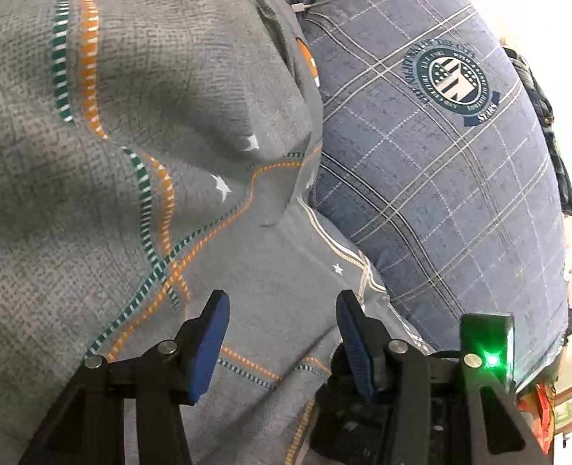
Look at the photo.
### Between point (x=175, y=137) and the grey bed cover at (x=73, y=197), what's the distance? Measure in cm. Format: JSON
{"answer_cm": 4.5}

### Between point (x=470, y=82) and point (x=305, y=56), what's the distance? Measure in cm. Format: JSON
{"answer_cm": 26.6}

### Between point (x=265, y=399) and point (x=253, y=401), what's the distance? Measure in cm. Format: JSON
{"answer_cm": 0.9}

